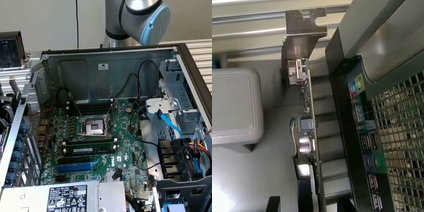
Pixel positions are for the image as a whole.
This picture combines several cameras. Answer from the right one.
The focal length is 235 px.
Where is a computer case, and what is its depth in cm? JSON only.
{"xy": [423, 149], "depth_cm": 13.4}
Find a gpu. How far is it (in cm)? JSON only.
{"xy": [309, 131], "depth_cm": 14.4}
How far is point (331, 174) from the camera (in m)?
0.226
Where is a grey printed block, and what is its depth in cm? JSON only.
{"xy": [224, 106], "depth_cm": 8.5}
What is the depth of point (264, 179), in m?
0.216
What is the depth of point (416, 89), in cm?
13.1
